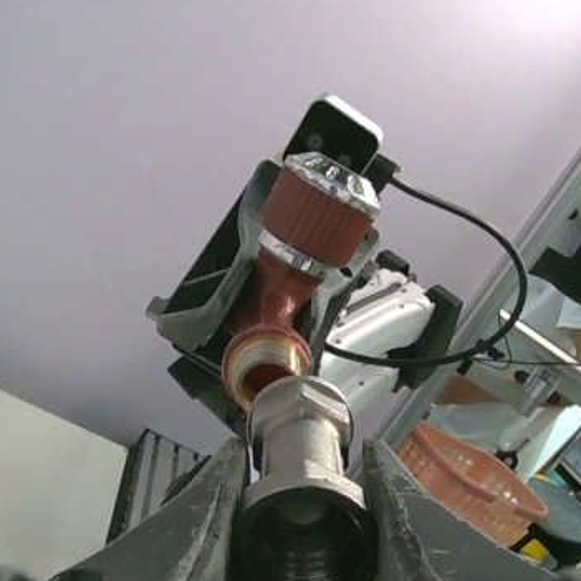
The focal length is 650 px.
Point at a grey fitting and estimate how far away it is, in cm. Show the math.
Position in the image: (305, 528)
Opposite edges: (245, 498), (363, 498)
Size in the image = 363 - 245 = 118 px
Physical size ≈ 2.0 cm
Depth = focal length × physical size / size in the image = 650 × 2.0 / 118 = 11.0 cm
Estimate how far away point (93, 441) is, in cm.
79.9
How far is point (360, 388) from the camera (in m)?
0.610
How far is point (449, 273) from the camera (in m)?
0.873
